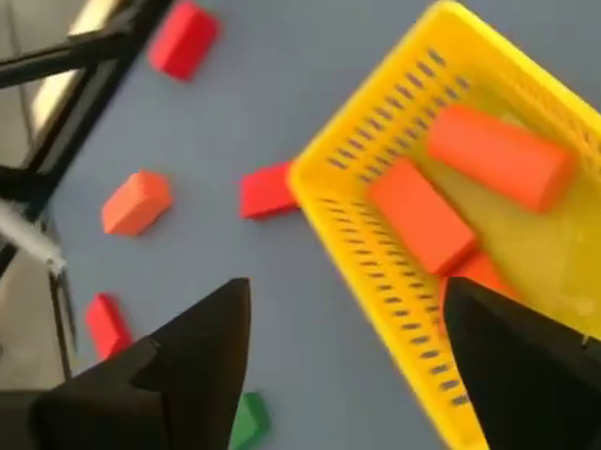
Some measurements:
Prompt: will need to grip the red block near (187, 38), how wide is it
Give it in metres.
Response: Approx. 0.043 m

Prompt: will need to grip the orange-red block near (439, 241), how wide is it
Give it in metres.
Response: Approx. 0.028 m

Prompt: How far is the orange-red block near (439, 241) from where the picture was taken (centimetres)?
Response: Approx. 22.4 cm

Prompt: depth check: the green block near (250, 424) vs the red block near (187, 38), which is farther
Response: The red block

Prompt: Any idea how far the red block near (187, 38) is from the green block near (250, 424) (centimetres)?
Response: Approx. 30.7 cm

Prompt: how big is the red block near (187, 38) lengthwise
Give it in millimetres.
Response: Approx. 61 mm

